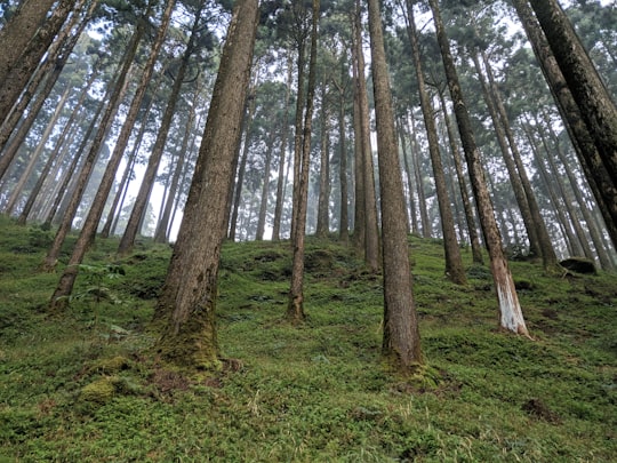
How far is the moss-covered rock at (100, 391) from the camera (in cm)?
351.2
